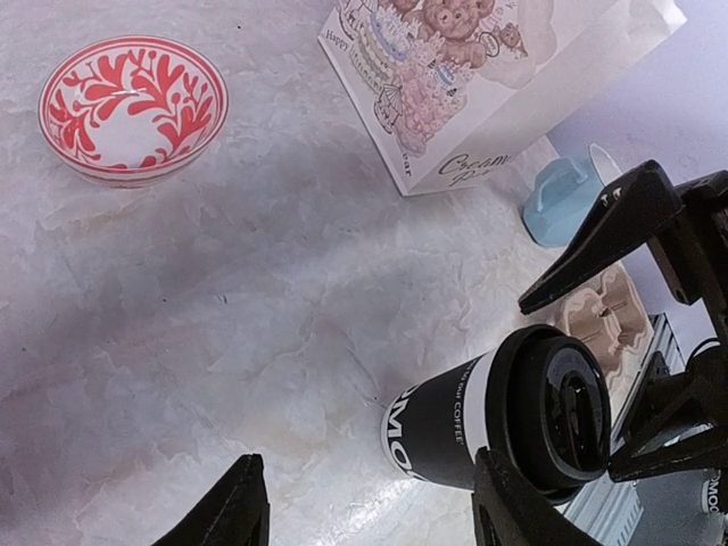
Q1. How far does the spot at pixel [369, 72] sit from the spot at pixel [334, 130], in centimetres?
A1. 6.4

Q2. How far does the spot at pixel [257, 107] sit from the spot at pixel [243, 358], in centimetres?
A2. 20.2

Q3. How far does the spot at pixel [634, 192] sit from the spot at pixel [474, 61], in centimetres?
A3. 17.3

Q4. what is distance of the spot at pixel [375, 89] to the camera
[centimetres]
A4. 33.0

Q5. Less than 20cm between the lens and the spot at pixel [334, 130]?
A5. No.

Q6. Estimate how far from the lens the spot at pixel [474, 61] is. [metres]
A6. 0.246

